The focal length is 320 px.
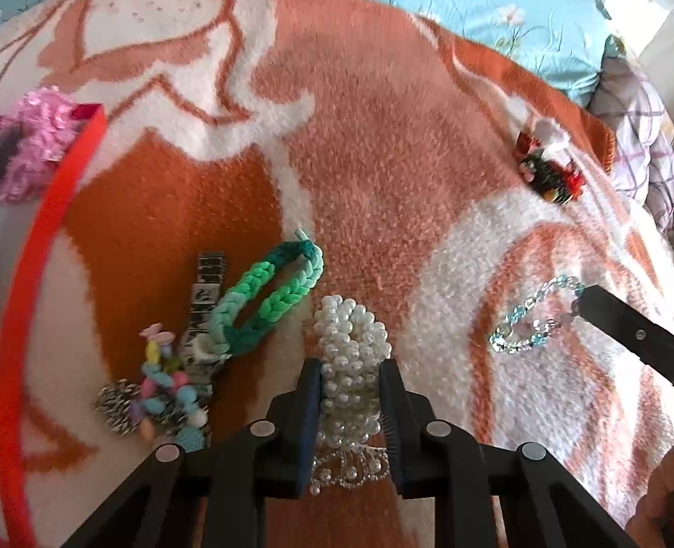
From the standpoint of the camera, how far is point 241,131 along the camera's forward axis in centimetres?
23.6

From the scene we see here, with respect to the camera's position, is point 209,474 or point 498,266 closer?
point 209,474

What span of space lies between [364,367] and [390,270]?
0.081 meters

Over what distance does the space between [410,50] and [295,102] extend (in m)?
0.212

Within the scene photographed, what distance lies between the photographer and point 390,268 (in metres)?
0.191

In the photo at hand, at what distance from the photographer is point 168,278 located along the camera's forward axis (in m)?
0.168

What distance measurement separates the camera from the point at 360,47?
1.021ft

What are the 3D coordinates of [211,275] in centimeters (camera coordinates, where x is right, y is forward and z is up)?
(-7.4, 17.6, 0.0)

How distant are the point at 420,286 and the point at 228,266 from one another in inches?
4.57

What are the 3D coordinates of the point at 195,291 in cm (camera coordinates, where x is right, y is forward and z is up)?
(-8.0, 16.8, -0.9)

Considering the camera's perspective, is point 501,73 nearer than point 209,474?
No

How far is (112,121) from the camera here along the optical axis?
7.41 inches

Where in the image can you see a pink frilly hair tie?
(37,147)

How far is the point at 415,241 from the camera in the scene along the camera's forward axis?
0.205m

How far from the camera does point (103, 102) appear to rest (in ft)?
0.626

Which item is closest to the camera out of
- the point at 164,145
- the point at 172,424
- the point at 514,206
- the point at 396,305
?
the point at 172,424

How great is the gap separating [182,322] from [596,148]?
30.89 inches

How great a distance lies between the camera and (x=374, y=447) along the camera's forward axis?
11.6 centimetres

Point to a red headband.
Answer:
[40,258]

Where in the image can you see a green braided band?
(262, 299)
